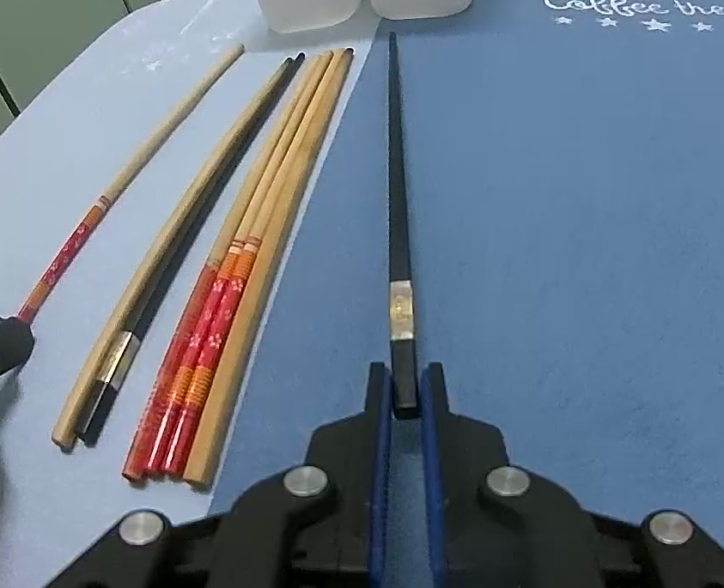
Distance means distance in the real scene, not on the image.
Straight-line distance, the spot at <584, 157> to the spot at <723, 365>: 9.8 cm.
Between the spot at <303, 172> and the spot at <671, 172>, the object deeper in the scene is the spot at <303, 172>.
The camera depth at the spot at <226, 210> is 21.2 cm.
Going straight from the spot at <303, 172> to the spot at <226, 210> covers 3.6 cm.
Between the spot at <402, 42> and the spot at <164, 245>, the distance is 17.6 cm.
